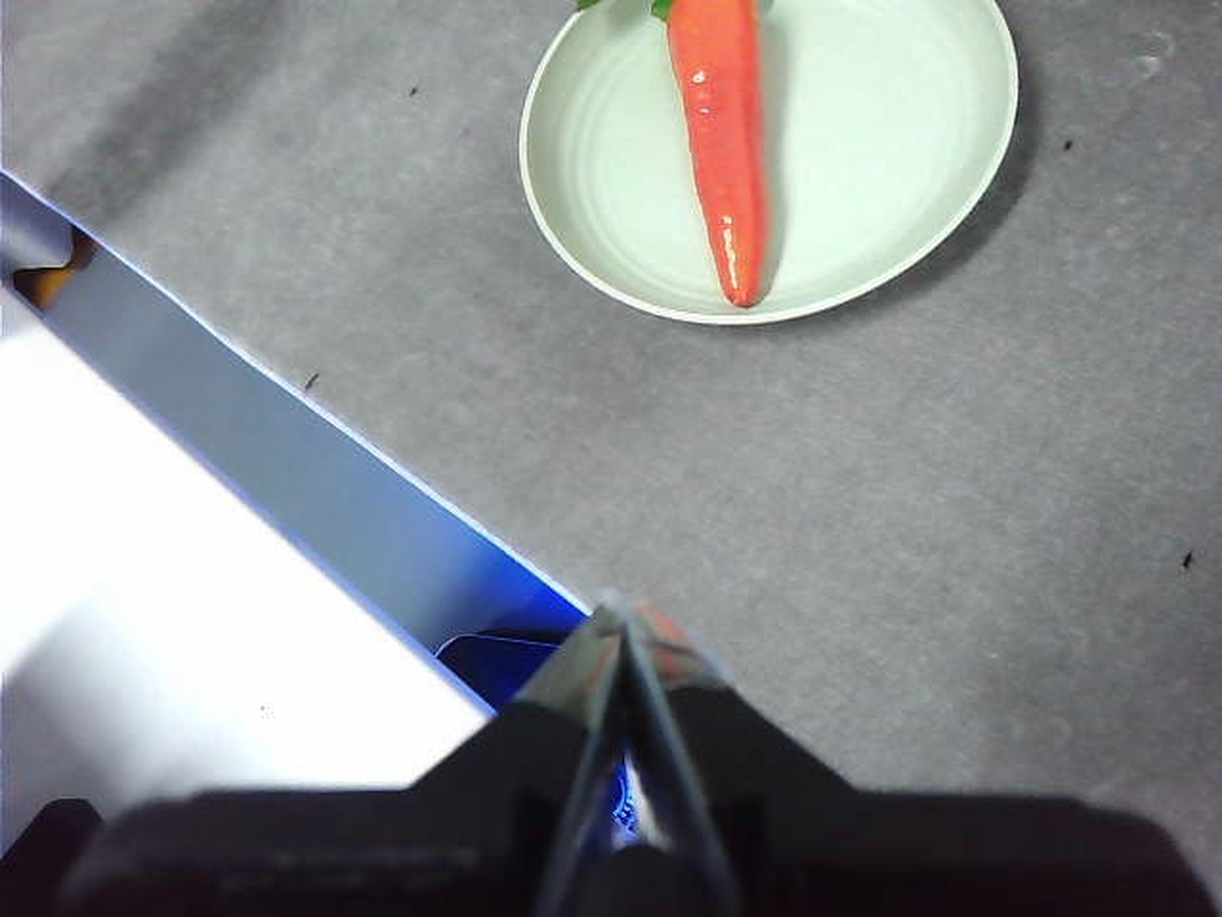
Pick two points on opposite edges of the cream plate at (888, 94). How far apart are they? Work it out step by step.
Real span ≈ 18.8 cm
Edges: (520, 162), (999, 162)
Span in the image = 999 - 520 = 479 px
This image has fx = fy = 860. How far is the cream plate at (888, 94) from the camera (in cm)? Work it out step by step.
Distance = focal length · real span / span in the image = 860 · 18.8 / 479 = 33.8 cm
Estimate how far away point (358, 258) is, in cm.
40.4
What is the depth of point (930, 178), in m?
0.338
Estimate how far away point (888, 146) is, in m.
0.350
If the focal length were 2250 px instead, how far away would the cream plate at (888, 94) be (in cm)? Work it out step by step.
Distance = focal length · real span / span in the image = 2250 · 18.8 / 479 = 88.3 cm
